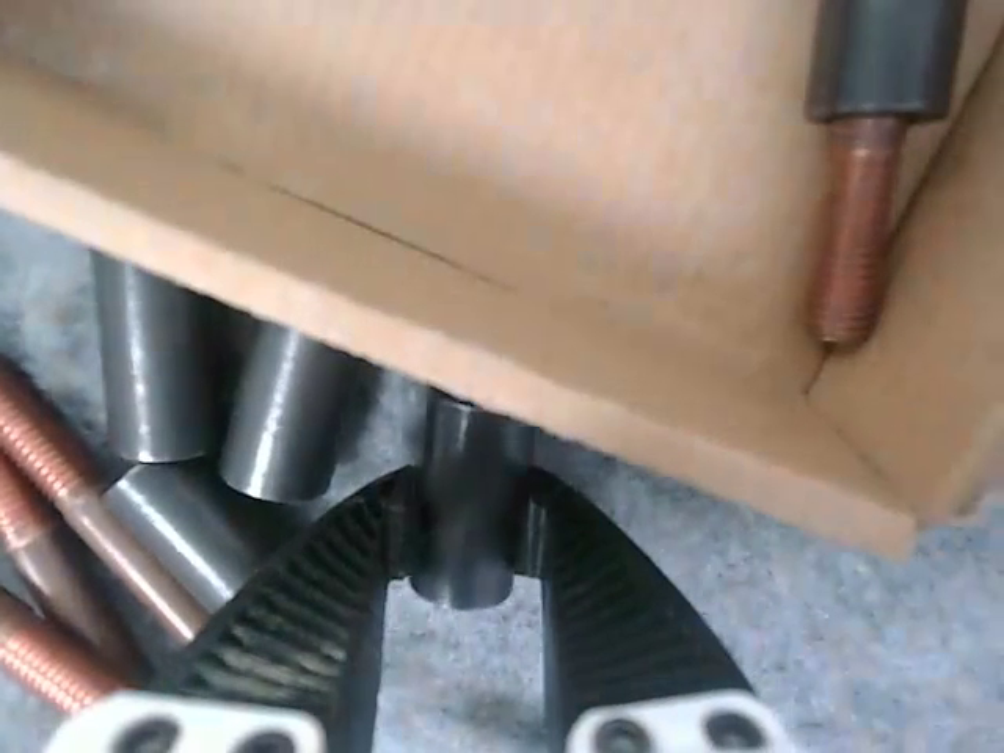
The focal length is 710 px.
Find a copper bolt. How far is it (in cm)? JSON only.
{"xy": [866, 145], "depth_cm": 10.5}
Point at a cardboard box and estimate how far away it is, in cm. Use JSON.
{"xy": [545, 207], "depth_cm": 12.2}
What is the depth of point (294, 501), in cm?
12.1
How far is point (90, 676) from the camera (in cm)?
12.7
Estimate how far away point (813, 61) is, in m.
0.107
